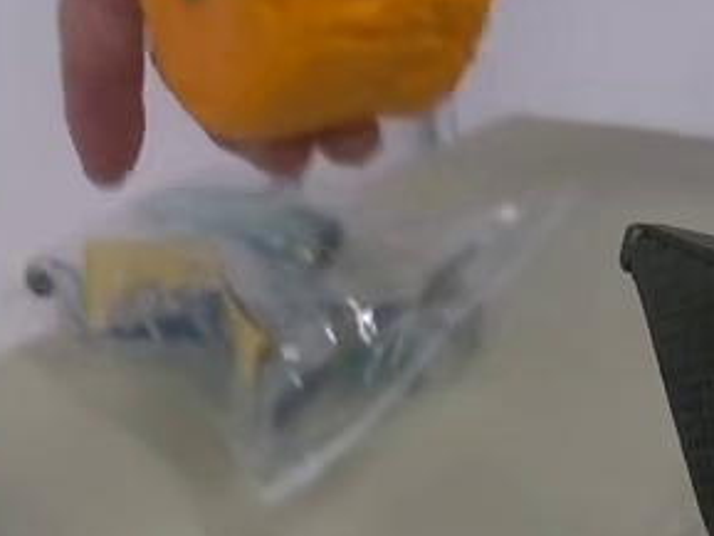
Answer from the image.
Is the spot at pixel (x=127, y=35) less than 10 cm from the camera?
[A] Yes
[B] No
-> [B] No
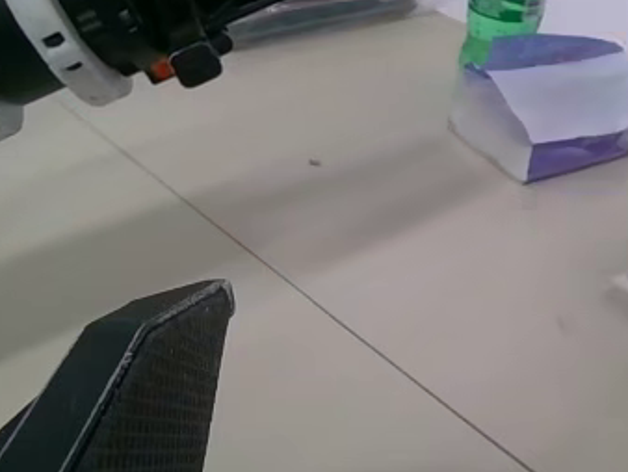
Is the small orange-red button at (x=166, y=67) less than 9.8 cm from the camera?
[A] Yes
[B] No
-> [B] No
